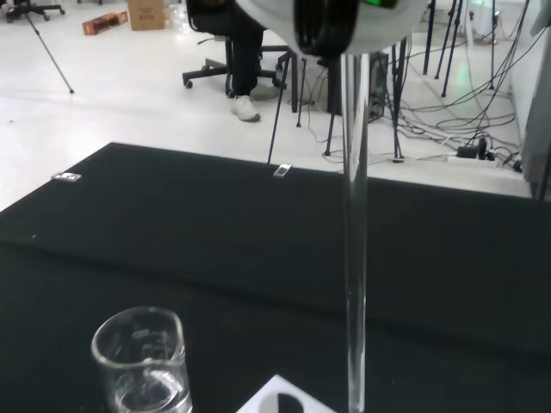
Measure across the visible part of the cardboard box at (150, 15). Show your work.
True size ≈ 33.4 cm
Edges: (129, 15), (165, 15)
Size in the image = 165 − 129 = 36 px
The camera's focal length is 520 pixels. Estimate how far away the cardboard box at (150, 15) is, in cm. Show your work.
Distance = focal length × true size ÷ size in the image = 520 × 33.4 ÷ 36 = 482.4 cm
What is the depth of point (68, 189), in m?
0.836
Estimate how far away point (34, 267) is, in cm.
66.0
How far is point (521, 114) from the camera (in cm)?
301.2
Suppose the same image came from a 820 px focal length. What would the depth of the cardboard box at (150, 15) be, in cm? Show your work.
Distance = focal length × true size ÷ size in the image = 820 × 33.4 ÷ 36 = 760.8 cm
